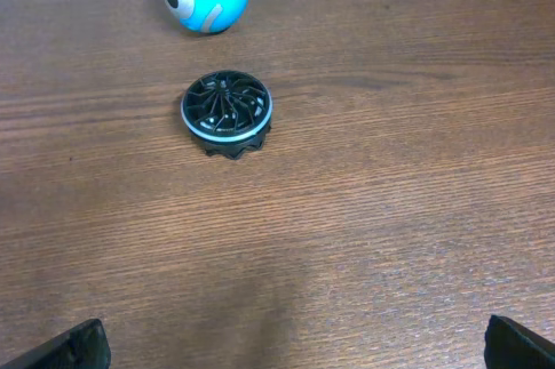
- What would you say the width of the black round disc is?
A: 11.8 centimetres B: 5.4 centimetres
- B: 5.4 centimetres
- From this vantage point, how far off is the black round disc?
A: 20.9 centimetres B: 10.5 centimetres
- A: 20.9 centimetres
